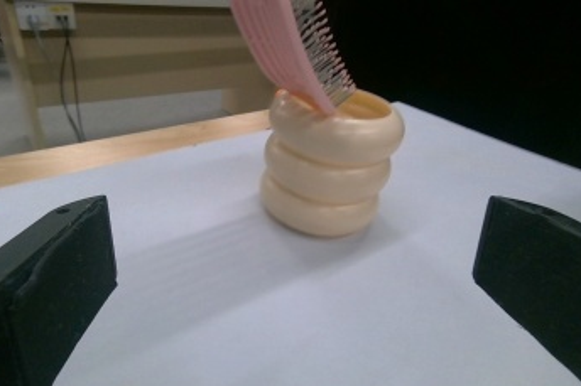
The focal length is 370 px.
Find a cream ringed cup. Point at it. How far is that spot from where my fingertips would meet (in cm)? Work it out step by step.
Where the fingertips would meet: at (287, 208), depth ~ 11.2 cm
Cream ringed cup: at (330, 166), depth ~ 26.2 cm
Ahead = object depth - fingertip depth = 26.2 - 11.2 = 15.0 cm
Right of the fingertips ~ 4.4 cm
Down from the fingertips ~ -2.8 cm
Total distance = sqrt(ahead**2 + right**2 + down**2) = sqrt(15.0**2 + 4.4**2 + (-2.8)**2) = 15.9 cm
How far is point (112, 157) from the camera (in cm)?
40.9
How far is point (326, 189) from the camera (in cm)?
26.9
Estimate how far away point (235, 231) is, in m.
0.296
